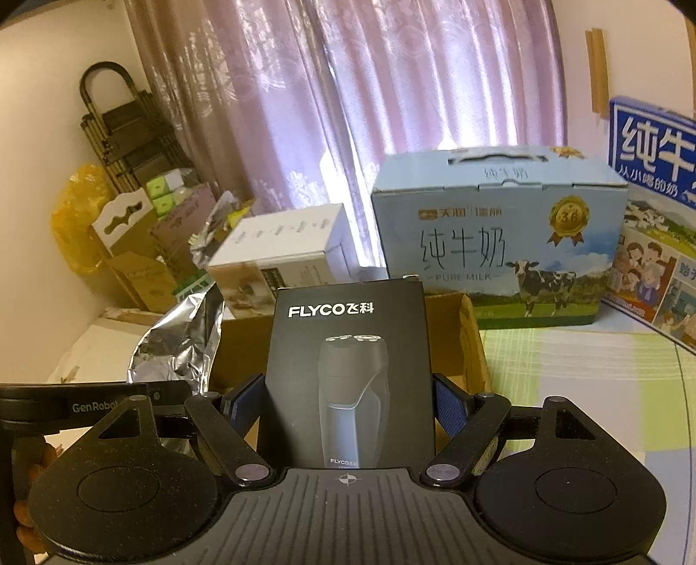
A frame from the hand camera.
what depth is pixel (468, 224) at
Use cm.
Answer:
29.8 centimetres.
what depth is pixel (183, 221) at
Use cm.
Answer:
103.2 centimetres.
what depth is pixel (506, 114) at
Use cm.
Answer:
91.9 centimetres.
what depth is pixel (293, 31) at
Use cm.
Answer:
92.9 centimetres.
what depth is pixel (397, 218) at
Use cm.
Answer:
31.3 centimetres.
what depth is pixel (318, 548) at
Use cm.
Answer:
3.9 centimetres.
